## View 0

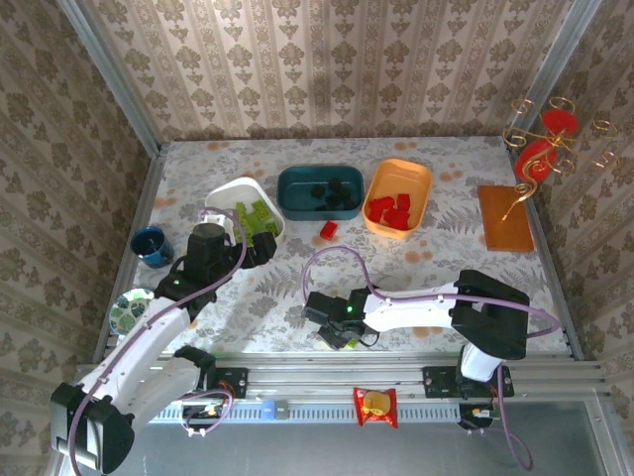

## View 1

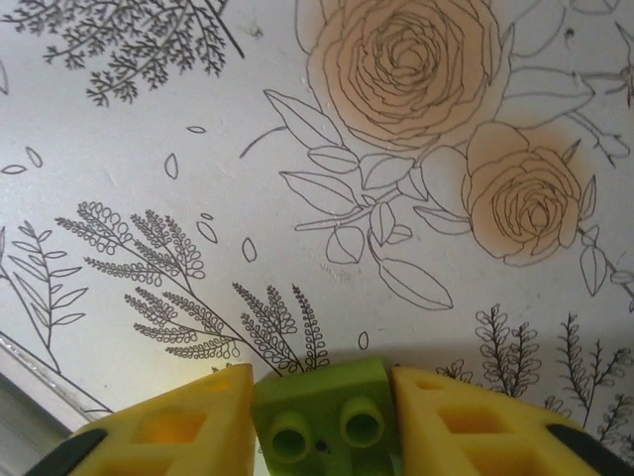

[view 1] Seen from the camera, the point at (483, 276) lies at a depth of 90 mm.
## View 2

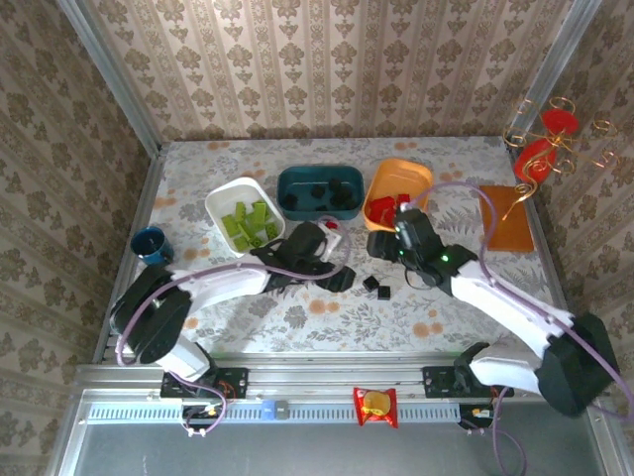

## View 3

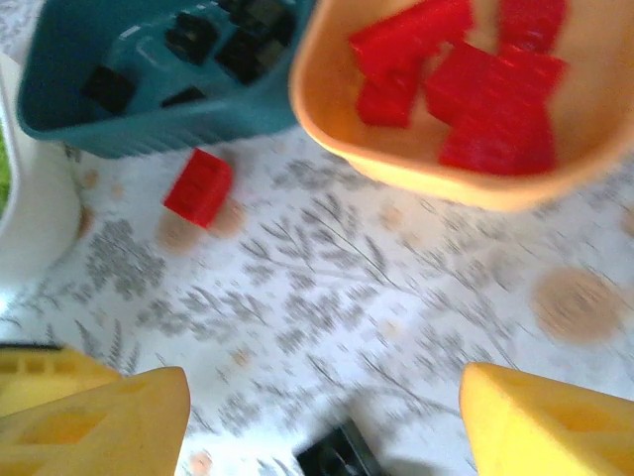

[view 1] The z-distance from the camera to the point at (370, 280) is 89 mm.
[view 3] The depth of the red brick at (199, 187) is 268 mm.
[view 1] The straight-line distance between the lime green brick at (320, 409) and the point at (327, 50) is 76 mm.
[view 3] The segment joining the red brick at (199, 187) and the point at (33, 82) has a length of 172 mm.
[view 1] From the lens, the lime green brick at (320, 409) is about 84 mm away.
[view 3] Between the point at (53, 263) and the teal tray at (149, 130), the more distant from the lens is the point at (53, 263).
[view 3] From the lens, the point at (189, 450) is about 245 mm away.
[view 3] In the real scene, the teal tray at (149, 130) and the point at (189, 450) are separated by 210 mm, point to point.
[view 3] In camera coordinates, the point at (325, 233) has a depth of 252 mm.
